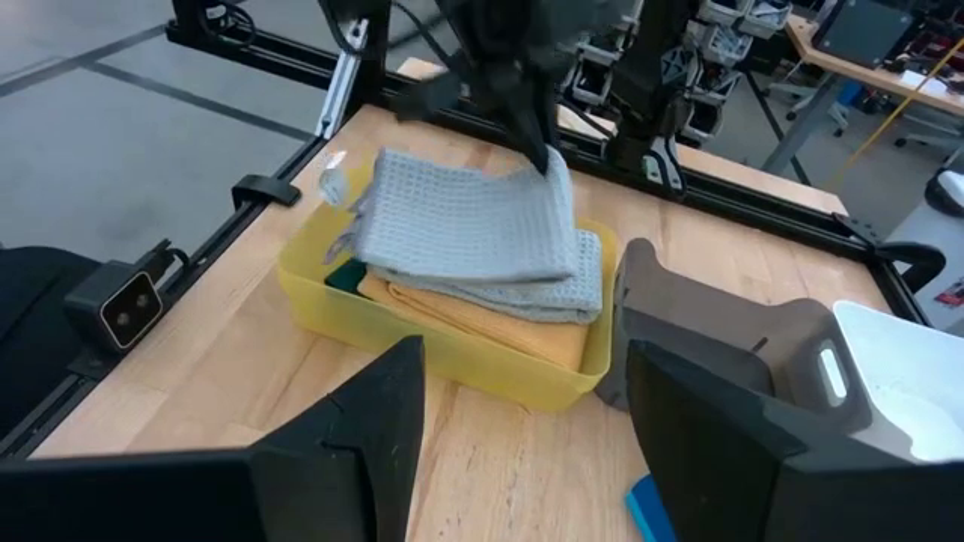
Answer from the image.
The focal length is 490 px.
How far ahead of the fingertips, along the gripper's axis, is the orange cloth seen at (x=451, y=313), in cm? approx. 24.7 cm
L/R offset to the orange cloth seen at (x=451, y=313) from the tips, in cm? left 3.7 cm
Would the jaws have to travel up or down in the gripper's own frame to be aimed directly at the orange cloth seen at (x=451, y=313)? down
